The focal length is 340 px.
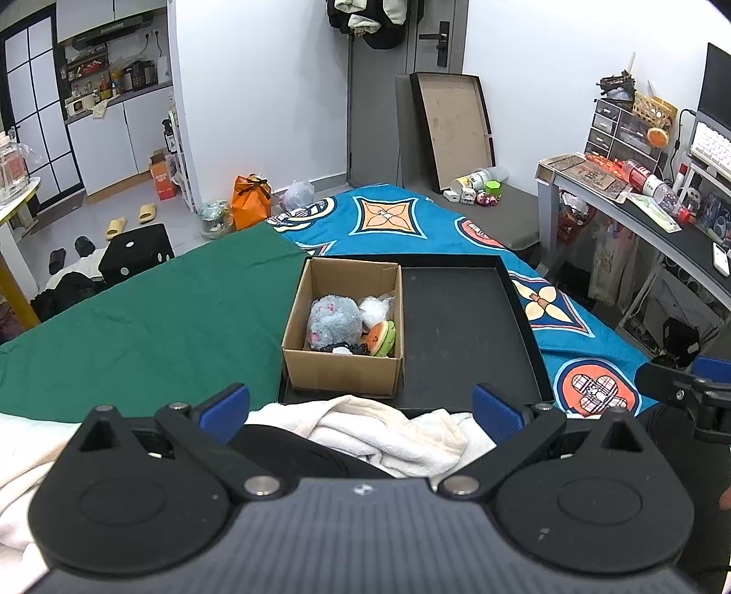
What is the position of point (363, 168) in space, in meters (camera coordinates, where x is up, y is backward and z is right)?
(0.791, -1.884, 0.014)

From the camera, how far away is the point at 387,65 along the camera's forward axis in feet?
4.42

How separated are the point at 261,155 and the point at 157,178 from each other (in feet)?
2.78

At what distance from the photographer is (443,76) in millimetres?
954

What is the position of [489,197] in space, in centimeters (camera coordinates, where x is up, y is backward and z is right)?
(34.1, -99.5, 41.1)

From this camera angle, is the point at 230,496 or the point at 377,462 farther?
the point at 377,462

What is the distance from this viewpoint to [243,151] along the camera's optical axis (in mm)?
1538

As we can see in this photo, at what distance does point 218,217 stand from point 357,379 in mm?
1362

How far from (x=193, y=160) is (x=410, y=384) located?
59.67 inches

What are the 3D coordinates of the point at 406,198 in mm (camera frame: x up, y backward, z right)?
(297, -920, 126)

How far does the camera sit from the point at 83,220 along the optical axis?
1.83m

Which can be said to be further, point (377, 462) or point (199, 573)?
point (377, 462)

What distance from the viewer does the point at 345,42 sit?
56.43 inches

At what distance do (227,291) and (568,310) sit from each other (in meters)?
0.70

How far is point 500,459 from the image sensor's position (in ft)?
0.22

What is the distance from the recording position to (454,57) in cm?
105.4

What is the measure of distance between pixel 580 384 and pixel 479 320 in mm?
224

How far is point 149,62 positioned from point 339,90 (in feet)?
5.91

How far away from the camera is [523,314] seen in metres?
0.56

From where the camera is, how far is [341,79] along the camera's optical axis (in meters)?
1.59

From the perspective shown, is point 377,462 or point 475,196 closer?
point 377,462

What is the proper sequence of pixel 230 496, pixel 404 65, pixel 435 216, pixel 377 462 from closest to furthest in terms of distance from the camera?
pixel 230 496 < pixel 377 462 < pixel 435 216 < pixel 404 65

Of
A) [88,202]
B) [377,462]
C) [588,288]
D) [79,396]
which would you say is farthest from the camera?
[88,202]
